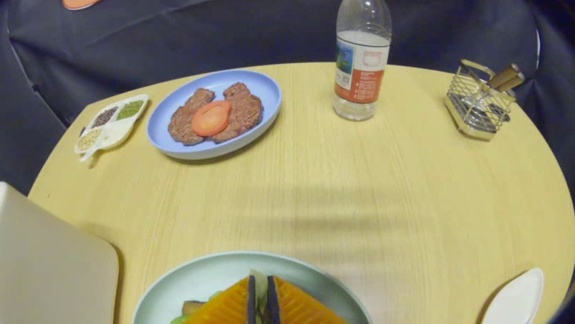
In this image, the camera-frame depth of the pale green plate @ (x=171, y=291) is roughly 0.147 meters.
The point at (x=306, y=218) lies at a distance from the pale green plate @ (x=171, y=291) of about 0.150 meters.
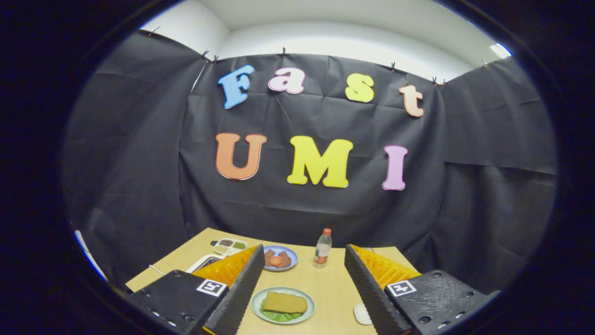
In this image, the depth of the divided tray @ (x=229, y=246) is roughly 0.694 meters.
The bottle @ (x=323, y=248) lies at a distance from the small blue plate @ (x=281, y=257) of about 0.211 meters.
